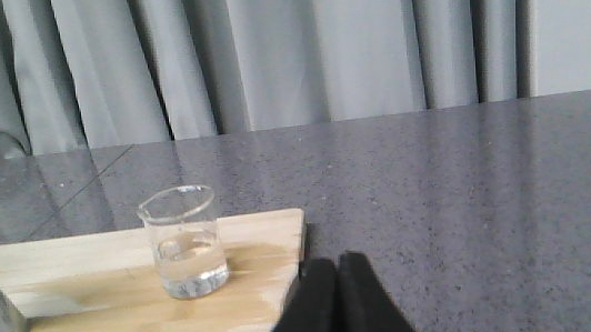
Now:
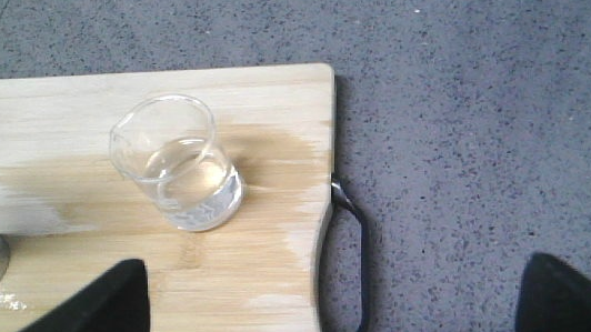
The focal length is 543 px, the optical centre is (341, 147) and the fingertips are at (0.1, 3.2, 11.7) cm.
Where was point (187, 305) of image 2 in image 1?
out of view
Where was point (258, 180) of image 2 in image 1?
[241, 268]
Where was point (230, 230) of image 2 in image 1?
[216, 295]
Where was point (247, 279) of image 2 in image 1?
[227, 319]
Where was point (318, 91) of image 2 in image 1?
[291, 220]
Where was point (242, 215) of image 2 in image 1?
[226, 287]
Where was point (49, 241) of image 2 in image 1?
[65, 317]
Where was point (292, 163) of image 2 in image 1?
[269, 257]
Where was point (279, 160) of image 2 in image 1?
[260, 256]
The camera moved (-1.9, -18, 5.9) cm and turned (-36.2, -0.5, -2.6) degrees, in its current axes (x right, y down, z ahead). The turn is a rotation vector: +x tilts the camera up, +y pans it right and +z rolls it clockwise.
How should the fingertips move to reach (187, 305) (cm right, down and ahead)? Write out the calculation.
Match in image 1: out of view, so can't triangulate
Depth ~ 26.6 cm
Right of the camera = (x - centre x) * depth / focal length = (187 - 341) * 26.6 / 543 = -7.5 cm
Down from the camera = (y - centre y) * depth / focal length = (305 - 147) * 26.6 / 543 = 7.7 cm
Offset = (right, down, depth) - fingertips = (-7.5, 7.7, 26.6) - (0.1, 3.2, 11.7) = (-7.6, 4.5, 14.9) cm
Between the fingers? no
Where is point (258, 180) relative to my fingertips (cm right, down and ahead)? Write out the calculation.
Match in image 1: (241, 268)
Lens distortion: small
Corrected for the turn = (241, 268) rotated by (36.2, 0.5, 2.6) degrees = (242, -96)
Disparity in y = -96 - 180 = -276 px
Pixels from centre = -96 - 147 = -243 px
Depth = (focal length * move down - pixels from centre * move ahead) / disparity = (543 * (-18) - (-243) * 5.9) / (-276) = (-9774 - (-1433.7)) / (-276) = -8340.3 / (-276) = 30.2 cm
Right of the camera = (x - centre x) * depth / focal length = (258 - 341) * 30.2 / 543 = -4.6 cm
Down from the camera = (y - centre y) * depth / focal length = (180 - 147) * 30.2 / 543 = 1.8 cm
Offset = (right, down, depth) - fingertips = (-4.6, 1.8, 30.2) - (0.1, 3.2, 11.7) = (-4.7, -1.4, 18.5) cm
Between the fingers? no
